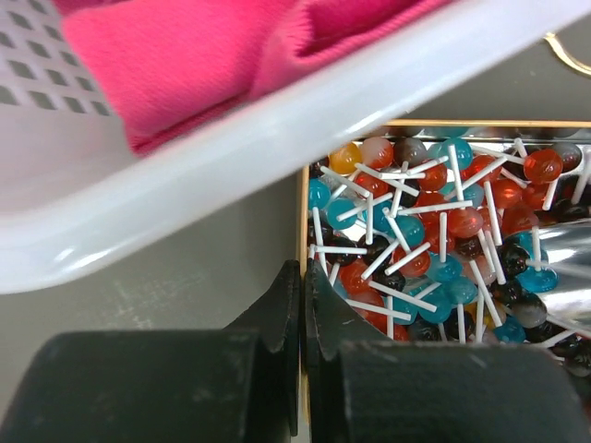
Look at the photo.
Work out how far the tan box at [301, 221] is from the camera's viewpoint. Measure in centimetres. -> 14.6
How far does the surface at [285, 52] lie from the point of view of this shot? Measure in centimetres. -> 7.5
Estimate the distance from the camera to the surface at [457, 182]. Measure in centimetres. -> 15.9
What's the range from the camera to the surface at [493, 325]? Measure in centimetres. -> 16.7
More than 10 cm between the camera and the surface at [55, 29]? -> yes
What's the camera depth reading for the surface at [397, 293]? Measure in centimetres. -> 16.3
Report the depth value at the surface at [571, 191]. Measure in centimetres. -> 16.6
